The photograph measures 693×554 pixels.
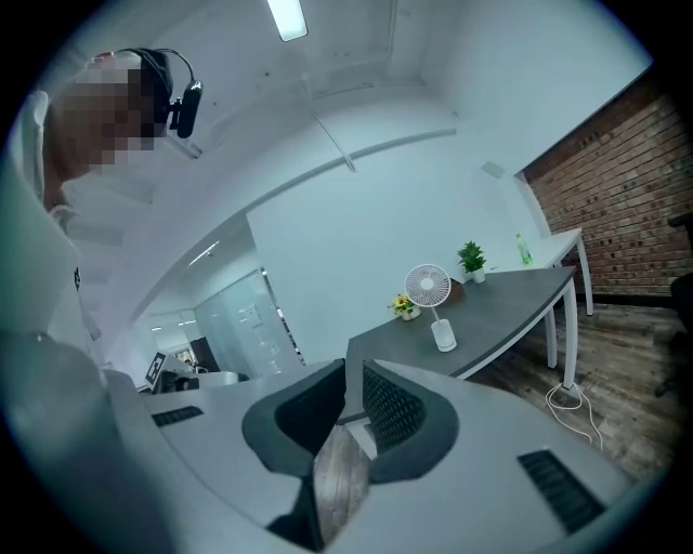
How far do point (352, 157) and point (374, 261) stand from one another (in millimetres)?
921

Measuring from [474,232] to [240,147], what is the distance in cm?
241.3

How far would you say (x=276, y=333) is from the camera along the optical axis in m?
3.09

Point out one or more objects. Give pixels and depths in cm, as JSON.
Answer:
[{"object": "fan", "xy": [430, 291], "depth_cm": 48.0}]

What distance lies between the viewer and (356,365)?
2.389 feet

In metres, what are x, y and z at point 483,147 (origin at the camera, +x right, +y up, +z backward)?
(1.324, 1.329, -1.132)

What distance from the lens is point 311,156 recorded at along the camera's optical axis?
1.20m

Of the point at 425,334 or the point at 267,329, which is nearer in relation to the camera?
the point at 425,334

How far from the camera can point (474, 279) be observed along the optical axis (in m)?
1.01

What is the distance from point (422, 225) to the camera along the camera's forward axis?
46.88 inches

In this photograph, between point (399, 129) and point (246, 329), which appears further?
point (246, 329)

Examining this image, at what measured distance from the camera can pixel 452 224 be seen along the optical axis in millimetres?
1179

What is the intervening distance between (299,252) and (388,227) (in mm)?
712

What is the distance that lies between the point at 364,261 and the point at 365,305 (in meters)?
0.33

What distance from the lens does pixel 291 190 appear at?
125.2cm

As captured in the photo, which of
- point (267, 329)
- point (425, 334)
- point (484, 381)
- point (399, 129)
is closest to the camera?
point (425, 334)

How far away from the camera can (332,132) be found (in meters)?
1.20

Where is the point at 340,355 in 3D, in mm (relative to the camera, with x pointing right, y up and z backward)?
(-102, -606, -1197)
